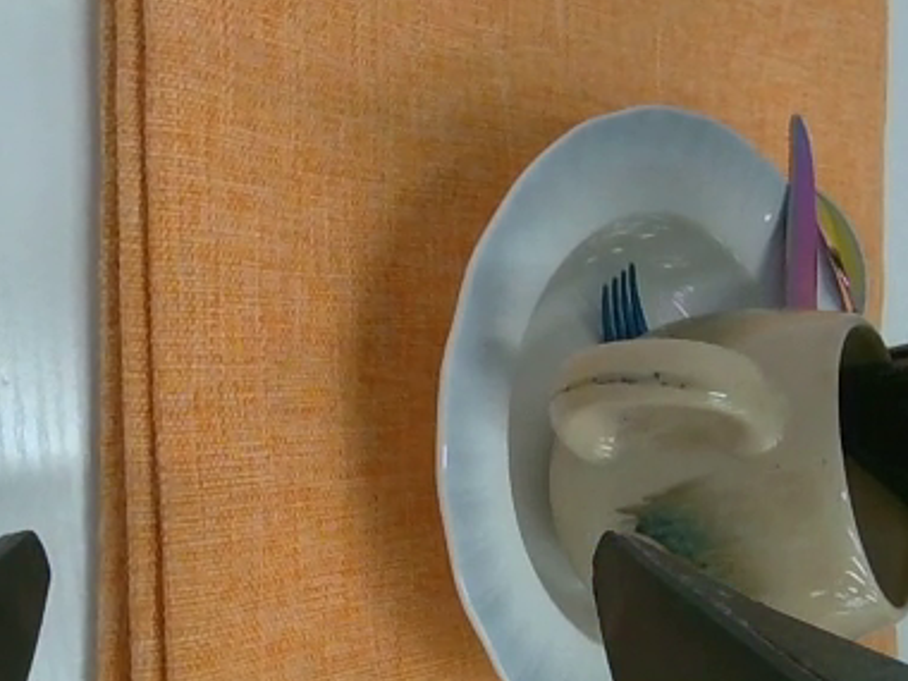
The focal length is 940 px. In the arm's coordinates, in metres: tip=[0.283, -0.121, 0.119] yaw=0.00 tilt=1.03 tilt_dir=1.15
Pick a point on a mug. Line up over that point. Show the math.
Mug: pixel (727, 455)
Going straight down, the gripper lands at: (87, 516)
Offset right in the image: about 0.139 m
Offset up in the image: about 0.015 m
Image right, in the arm's axes = (cos(yaw), sin(yaw)) = (cos(0.00), sin(0.00)) = (1.000, 0.000)
Image up, in the arm's axes = (-sin(yaw), cos(yaw)) = (0.000, 1.000)
Move = offset right * image right + offset up * image up = 0.139 * (1.000, 0.000) + 0.015 * (0.000, 1.000) = (0.139, 0.015) m
New position = tip + move = (0.283, -0.121) + (0.139, 0.015) = (0.422, -0.106) m
Length of the move = sqrt(0.139^2 + 0.015^2) = 0.140 m
Lined up already (within 0.02 m)? 0.140 >= 0.02, so no
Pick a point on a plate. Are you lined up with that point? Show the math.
Plate: pixel (500, 479)
Going straight down, the gripper lands at: (87, 516)
Offset right in the image: about 0.105 m
Offset up in the image: about 0.008 m
Image right, in the arm's axes = (cos(yaw), sin(yaw)) = (cos(0.00), sin(0.00)) = (1.000, 0.000)
Image up, in the arm's axes = (-sin(yaw), cos(yaw)) = (0.000, 1.000)
Move = offset right * image right + offset up * image up = 0.105 * (1.000, 0.000) + 0.008 * (0.000, 1.000) = (0.105, 0.008) m
New position = tip + move = (0.283, -0.121) + (0.105, 0.008) = (0.388, -0.113) m
Length of the move = sqrt(0.105^2 + 0.008^2) = 0.105 m
Lined up (within 0.02 m)? 0.105 >= 0.02, so no
